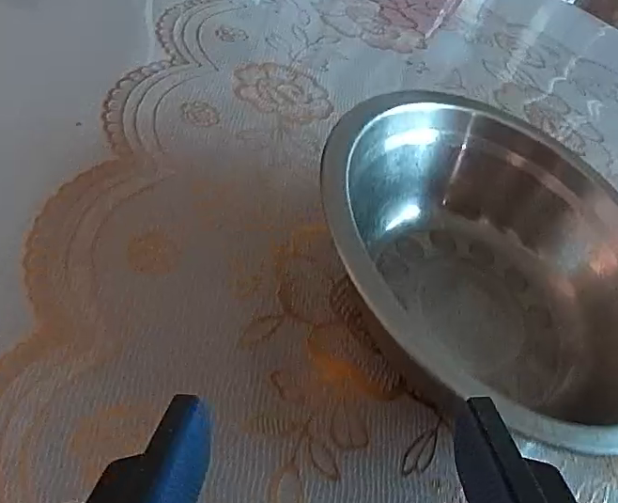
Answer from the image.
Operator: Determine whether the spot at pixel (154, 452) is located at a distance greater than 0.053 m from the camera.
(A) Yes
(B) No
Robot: A
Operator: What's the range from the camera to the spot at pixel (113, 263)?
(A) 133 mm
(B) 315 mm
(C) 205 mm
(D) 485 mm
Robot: C
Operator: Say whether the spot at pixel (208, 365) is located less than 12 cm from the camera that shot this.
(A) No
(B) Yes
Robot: A
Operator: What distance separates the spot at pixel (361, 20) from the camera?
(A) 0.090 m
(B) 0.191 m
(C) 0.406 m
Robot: C
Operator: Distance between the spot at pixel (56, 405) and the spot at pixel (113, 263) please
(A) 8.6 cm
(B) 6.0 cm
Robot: B
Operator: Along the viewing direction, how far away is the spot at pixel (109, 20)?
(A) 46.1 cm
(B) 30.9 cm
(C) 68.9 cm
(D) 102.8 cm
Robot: B
